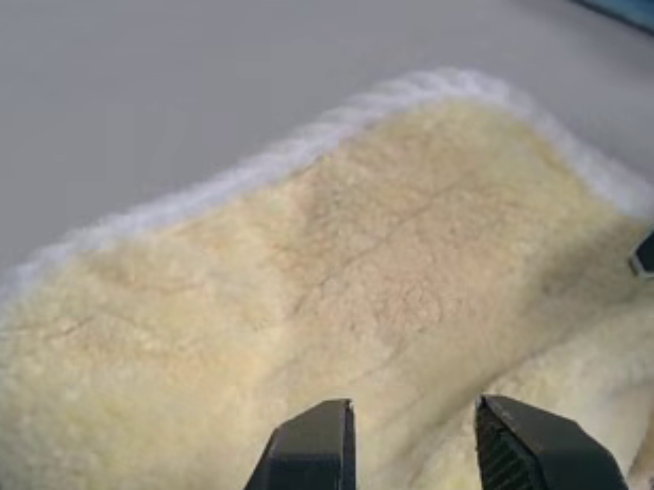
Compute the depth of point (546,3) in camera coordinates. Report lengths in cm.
I'd say 44.5 cm.
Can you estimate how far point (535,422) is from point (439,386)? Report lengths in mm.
About 78 mm, straight-line.
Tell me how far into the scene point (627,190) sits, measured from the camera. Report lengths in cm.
Somewhere near 19.9 cm.
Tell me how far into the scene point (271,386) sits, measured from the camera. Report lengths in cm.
It's roughly 15.8 cm from the lens.
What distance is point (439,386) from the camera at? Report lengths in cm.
Looks like 16.1 cm.
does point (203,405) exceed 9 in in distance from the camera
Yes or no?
no
